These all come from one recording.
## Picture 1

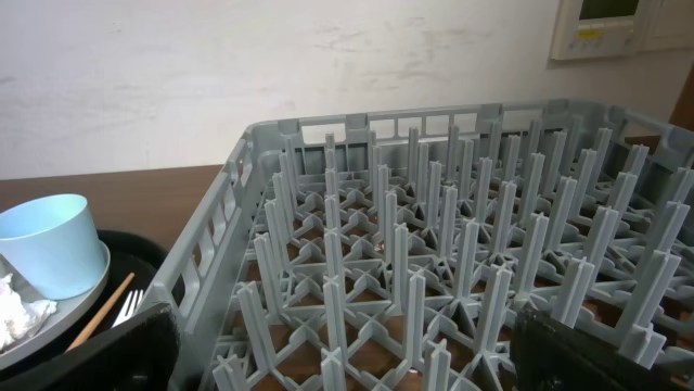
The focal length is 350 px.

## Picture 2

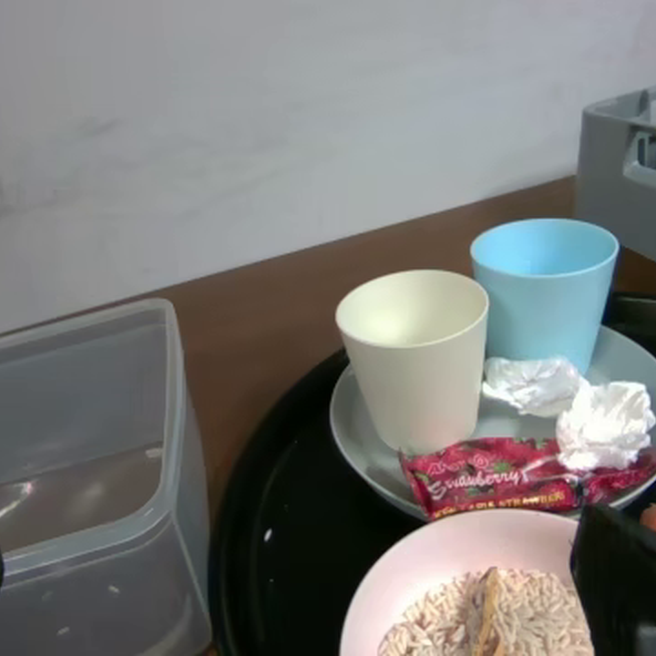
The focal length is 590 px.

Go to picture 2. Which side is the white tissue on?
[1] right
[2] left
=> 1
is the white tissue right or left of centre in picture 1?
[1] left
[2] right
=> 1
